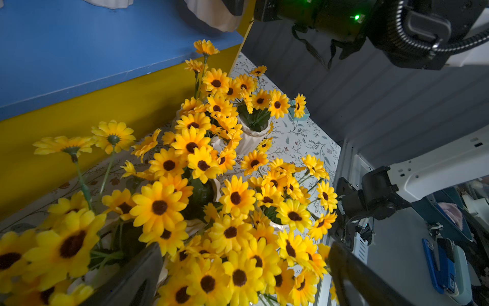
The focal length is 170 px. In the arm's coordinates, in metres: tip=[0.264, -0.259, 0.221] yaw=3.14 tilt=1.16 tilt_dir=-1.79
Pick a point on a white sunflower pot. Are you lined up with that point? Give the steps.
White sunflower pot: at (253, 137)
Where the gripper would land if it went straight down: (211, 262)
Gap right in the picture ≈ 0.088 m
Gap up in the picture ≈ 0.220 m
Picture right, in the arm's axes = (cos(yaw), sin(yaw)) = (cos(3.14), sin(3.14)) = (-1.000, 0.002)
Picture up, in the arm's axes = (-sin(yaw), cos(yaw)) = (-0.002, -1.000)
Move = gap right × picture right + gap up × picture up = 0.088 × (-1.000, 0.002) + 0.220 × (-0.002, -1.000) = (-0.088, -0.220) m
Target = tip + move = (0.264, -0.259) + (-0.088, -0.220) = (0.176, -0.479) m
Distance to move = √((-0.088)² + (-0.220)²) = 0.237 m
Lined up (within 0.02 m)? 0.237 ≥ 0.02, so no
